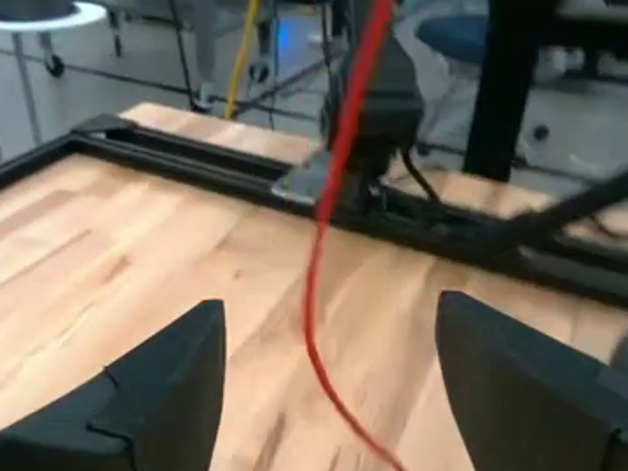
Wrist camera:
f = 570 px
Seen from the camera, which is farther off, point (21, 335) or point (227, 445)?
Point (21, 335).
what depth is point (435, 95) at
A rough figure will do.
Depth: 294 centimeters.
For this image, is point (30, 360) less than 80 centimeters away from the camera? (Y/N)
Y.
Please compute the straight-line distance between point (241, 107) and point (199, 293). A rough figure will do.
I get 242 centimeters.
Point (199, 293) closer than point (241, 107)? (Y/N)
Y.
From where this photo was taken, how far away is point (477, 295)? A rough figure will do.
It's 50 centimeters away.
